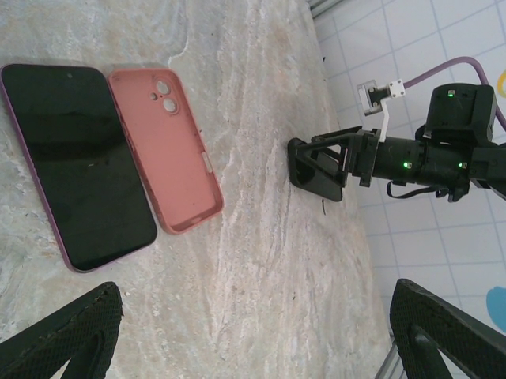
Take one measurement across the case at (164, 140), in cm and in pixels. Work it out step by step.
Real size ≈ 15.3 cm
Endpoints: (138, 69), (196, 224)
Apparent size = √((196 − 138)² + (224 − 69)²) = 165 px
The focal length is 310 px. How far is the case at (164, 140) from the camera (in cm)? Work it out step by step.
Distance from the camera = focal length × real size ÷ apparent size = 310 × 15.3 ÷ 165 = 28.7 cm
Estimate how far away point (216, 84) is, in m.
0.360
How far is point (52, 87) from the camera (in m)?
0.215
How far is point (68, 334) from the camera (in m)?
0.070
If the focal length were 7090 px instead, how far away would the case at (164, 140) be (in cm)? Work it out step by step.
Distance from the camera = focal length × real size ÷ apparent size = 7090 × 15.3 ÷ 165 = 657.4 cm
